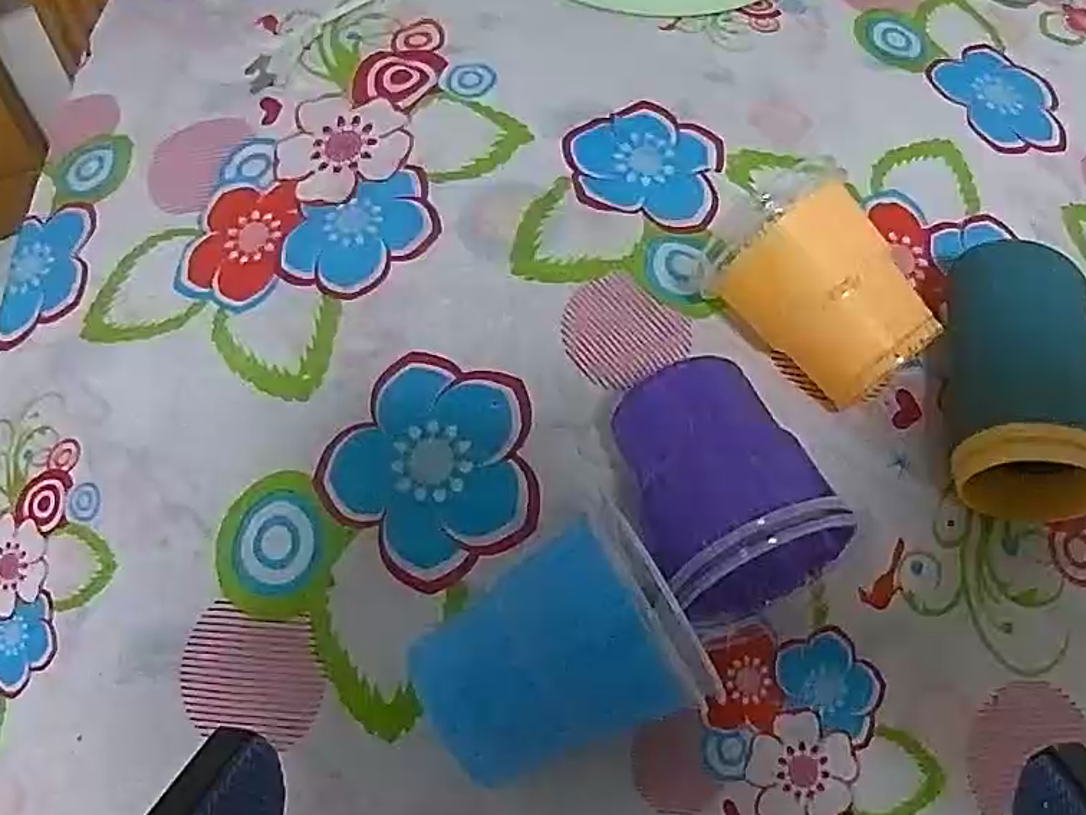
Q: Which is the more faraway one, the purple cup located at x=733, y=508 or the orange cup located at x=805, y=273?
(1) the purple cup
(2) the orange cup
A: 2
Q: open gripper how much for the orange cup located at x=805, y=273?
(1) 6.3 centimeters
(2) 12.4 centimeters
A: 1
